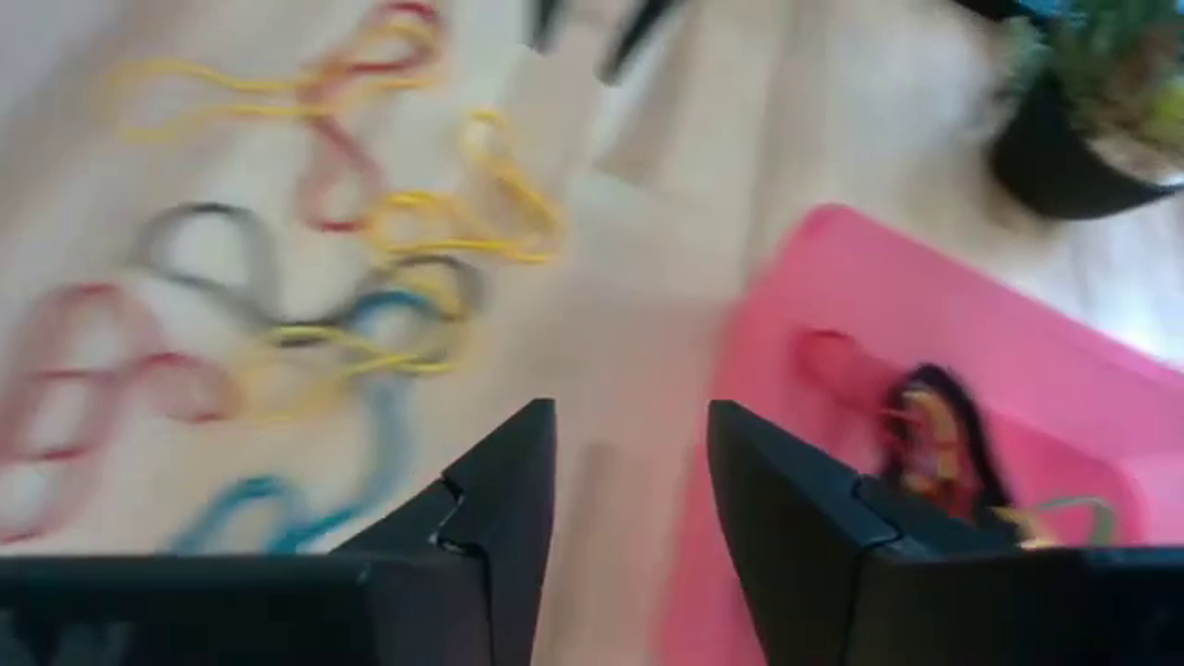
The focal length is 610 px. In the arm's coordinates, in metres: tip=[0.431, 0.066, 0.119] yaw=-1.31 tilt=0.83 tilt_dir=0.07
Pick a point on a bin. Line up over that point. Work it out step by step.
Bin: at (925, 407)
Spot straight below the gripper: (544, 529)
Gap right in the picture ≈ 0.177 m
Gap up in the picture ≈ 0.061 m
Picture right, in the arm's axes = (cos(yaw), sin(yaw)) = (cos(-1.31), sin(-1.31)) = (0.258, -0.966)
Picture up, in the arm's axes = (-sin(yaw), cos(yaw)) = (0.966, 0.258)
Move = gap right * picture right + gap up * picture up = 0.177 * (0.258, -0.966) + 0.061 * (0.966, 0.258) = (0.105, -0.155) m
Goal = tip + move = (0.431, 0.066) + (0.105, -0.155) = (0.536, -0.089) m
Distance to move = sqrt(0.105^2 + (-0.155)^2) = 0.187 m
Lined up already (within 0.02 m)? 0.187 >= 0.02, so no
